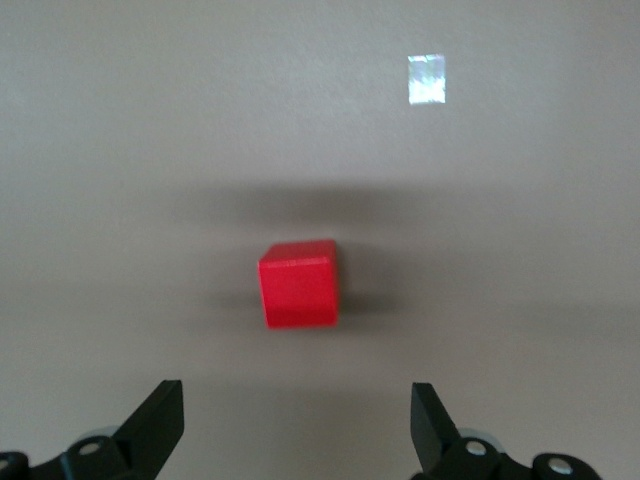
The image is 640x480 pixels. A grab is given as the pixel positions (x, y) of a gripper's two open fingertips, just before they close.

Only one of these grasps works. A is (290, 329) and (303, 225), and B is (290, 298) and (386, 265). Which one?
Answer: A

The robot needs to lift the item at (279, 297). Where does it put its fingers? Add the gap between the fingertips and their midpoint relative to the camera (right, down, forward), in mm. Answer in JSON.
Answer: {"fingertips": [[254, 280], [351, 276]], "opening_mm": 70, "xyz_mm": [-15, 24, 276]}

